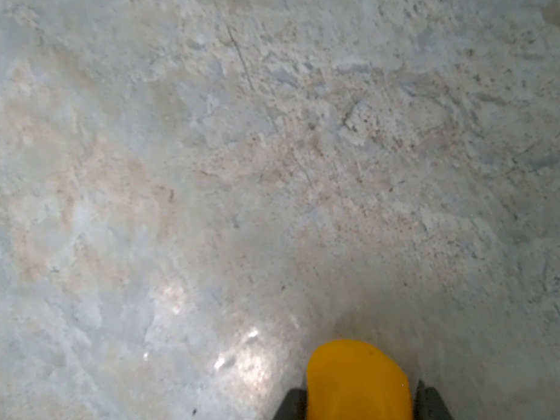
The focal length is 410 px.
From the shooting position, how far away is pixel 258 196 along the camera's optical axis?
0.346 ft

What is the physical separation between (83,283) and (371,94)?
8.6cm

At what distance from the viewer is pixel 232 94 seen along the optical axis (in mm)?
107

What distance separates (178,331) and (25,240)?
0.154 feet

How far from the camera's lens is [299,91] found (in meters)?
0.103

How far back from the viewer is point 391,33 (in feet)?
0.318

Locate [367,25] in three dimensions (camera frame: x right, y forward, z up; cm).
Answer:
(2.3, 9.8, 4.4)

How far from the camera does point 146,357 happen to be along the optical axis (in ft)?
0.371

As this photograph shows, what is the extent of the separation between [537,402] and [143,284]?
10.0 cm

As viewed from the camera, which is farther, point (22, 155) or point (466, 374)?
point (22, 155)

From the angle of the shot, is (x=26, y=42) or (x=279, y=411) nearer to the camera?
(x=279, y=411)

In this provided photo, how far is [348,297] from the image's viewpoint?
0.100 meters

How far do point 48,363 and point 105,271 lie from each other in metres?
0.026

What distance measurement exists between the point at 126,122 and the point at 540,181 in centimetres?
10.5

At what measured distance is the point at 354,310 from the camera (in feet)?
0.328

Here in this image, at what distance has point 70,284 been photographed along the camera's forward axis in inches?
4.64

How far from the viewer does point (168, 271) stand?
111mm

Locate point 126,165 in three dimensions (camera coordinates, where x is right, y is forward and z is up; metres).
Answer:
(-0.038, 0.114, 0.011)

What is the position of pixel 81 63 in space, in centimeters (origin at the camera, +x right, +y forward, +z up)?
(-5.1, 11.7, 3.7)

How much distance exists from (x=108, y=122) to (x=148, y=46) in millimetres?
21

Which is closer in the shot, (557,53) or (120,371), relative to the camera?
(557,53)
